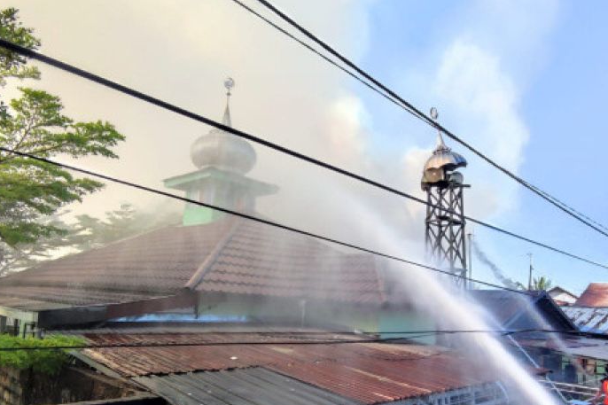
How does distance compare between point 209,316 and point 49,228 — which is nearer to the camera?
point 209,316

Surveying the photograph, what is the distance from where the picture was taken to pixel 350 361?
973 centimetres

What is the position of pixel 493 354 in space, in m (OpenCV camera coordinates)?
(5.46, 4.41, 11.94)

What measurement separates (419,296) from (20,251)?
1269 inches

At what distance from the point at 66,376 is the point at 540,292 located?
50.7 feet

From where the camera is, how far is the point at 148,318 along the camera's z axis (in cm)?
1111

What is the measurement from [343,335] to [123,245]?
1132 cm

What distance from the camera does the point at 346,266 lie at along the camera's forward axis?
1581 centimetres

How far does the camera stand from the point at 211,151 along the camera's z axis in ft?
69.9

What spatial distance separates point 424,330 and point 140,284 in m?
8.67

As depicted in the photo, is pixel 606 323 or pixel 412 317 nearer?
pixel 412 317

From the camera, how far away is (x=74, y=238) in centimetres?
3731

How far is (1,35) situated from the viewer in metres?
9.40

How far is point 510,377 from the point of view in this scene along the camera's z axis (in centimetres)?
1007

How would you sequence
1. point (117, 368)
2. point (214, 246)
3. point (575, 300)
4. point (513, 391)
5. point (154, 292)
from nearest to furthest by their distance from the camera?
point (117, 368), point (513, 391), point (154, 292), point (214, 246), point (575, 300)

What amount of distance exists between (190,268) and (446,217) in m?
7.92

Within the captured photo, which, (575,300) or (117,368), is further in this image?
(575,300)

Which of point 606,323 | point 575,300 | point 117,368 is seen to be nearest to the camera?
point 117,368

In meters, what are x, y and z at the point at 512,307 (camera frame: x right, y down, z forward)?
(7.50, 3.78, 15.01)

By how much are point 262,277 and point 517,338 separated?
9.65 m

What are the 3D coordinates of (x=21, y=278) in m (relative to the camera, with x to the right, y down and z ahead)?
(-12.06, 3.45, 19.95)

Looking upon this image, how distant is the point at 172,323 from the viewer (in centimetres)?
1154

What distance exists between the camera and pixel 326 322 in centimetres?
1400
